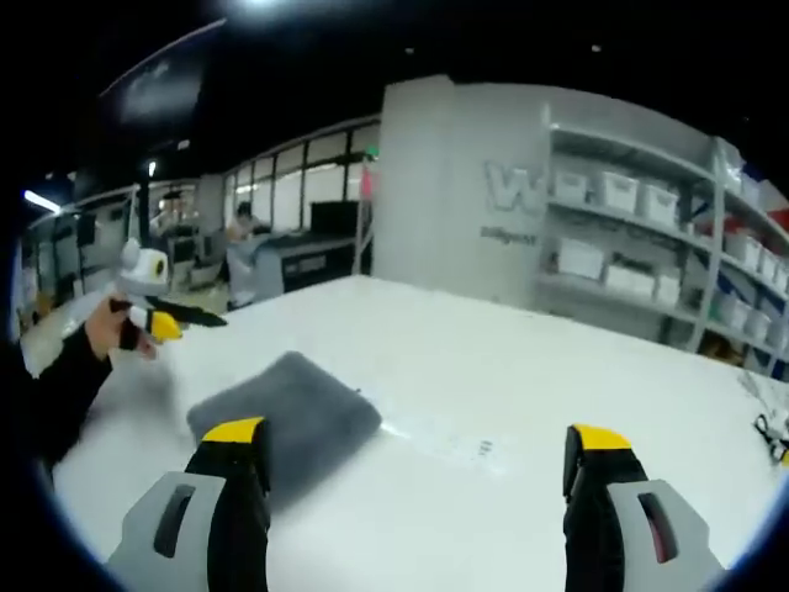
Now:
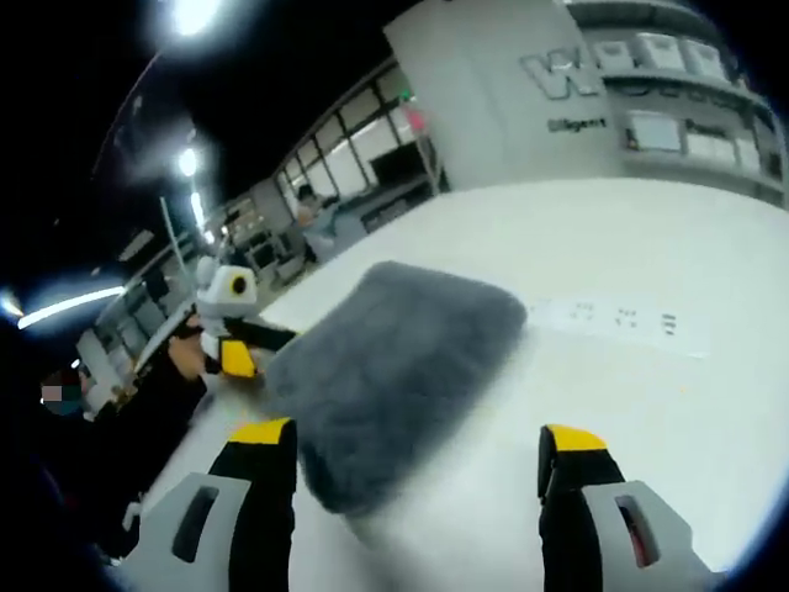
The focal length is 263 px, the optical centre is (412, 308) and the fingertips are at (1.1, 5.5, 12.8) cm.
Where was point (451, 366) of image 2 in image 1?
[324, 446]
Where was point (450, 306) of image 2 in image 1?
[332, 406]
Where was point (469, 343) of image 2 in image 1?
[338, 434]
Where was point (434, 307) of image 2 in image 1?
[321, 403]
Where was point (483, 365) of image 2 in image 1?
[342, 450]
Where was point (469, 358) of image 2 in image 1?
[335, 443]
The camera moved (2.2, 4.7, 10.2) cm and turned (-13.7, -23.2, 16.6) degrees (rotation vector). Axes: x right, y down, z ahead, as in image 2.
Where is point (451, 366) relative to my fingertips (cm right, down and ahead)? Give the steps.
In image 1: (324, 446)
Lens distortion: too large to triangulate
Depth by eye ≈ 15.9 cm
Right of the camera ≈ 2.5 cm
Down from the camera ≈ 3.7 cm
From the fingertips = (right, down, depth) - fingertips = (2.5, 3.7, 15.9) - (1.1, 5.5, 12.8) = (1.4, -1.8, 3.1) cm
Between the fingers? no
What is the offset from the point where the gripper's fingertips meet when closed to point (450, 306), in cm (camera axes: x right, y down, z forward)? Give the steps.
In image 1: (332, 406)
Lens distortion: too large to triangulate
Depth by eye ≈ 19.5 cm
Right of the camera = (x - centre x) × depth / focal length = (450 - 412) × 19.5 / 263 = 2.8 cm
Down from the camera = (y - centre y) × depth / focal length = (306 - 308) × 19.5 / 263 = -0.1 cm
From the fingertips = (right, down, depth) - fingertips = (2.8, -0.1, 19.5) - (1.1, 5.5, 12.8) = (1.7, -5.6, 6.7) cm
Between the fingers? no
